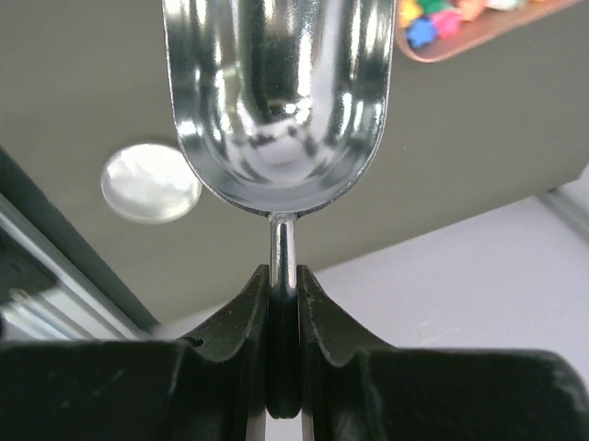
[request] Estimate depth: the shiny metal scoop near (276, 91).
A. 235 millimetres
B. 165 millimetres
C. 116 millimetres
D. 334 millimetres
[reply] C
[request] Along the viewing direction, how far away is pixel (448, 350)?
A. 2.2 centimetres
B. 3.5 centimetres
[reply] B
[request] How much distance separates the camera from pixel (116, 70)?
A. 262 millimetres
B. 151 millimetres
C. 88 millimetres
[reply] A
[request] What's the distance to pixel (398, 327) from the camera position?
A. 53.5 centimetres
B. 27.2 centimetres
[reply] A
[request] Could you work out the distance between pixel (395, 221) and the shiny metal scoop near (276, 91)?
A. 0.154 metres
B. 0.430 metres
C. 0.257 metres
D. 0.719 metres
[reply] B
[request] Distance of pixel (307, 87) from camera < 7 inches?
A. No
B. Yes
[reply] B
